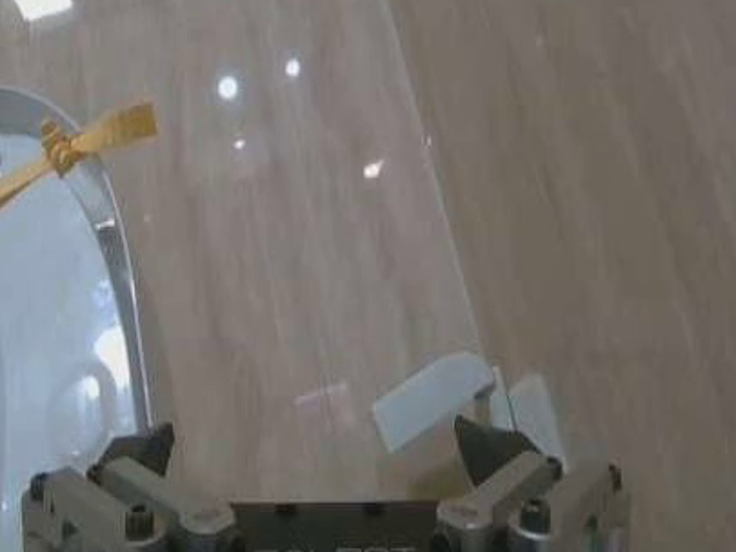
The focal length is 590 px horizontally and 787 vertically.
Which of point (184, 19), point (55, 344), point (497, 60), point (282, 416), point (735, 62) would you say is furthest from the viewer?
point (184, 19)

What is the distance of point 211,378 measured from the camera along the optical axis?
1.956 ft

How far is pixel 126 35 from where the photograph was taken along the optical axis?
71.8 cm

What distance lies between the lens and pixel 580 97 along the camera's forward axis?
0.335 metres

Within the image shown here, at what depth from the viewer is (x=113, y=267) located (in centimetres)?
35.2

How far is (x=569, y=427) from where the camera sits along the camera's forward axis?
0.419 m

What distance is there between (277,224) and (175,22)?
0.855 feet

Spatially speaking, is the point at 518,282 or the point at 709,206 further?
the point at 518,282

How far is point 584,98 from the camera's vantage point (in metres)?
0.334

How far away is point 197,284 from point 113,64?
0.856 ft

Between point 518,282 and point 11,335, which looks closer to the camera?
point 11,335

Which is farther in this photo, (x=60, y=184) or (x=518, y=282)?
(x=518, y=282)

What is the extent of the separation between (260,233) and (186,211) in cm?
9.0

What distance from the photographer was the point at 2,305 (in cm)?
35.2

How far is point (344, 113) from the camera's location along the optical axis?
2.303 ft

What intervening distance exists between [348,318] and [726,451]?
15.66 inches

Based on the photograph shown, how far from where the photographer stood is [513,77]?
0.418 metres

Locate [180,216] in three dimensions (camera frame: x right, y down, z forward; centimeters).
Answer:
(-21.6, -5.0, 65.0)

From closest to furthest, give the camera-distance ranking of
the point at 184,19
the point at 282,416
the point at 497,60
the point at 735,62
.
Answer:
the point at 735,62 → the point at 497,60 → the point at 282,416 → the point at 184,19

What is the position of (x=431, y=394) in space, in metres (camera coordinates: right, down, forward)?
(0.052, 0.077, 0.512)

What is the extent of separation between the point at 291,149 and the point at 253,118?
5.8 centimetres

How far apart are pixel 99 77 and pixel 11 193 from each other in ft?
1.148

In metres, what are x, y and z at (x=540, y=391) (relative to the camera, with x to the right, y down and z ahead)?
(0.126, 0.064, 0.452)
